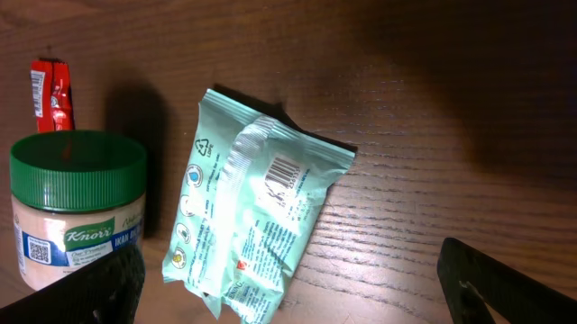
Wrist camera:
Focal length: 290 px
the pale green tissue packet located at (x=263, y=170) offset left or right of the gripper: 1.1 centimetres to the left
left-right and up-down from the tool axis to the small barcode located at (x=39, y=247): 13.2 centimetres to the left, then 3.5 centimetres down
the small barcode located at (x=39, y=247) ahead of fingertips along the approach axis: 4.8 centimetres
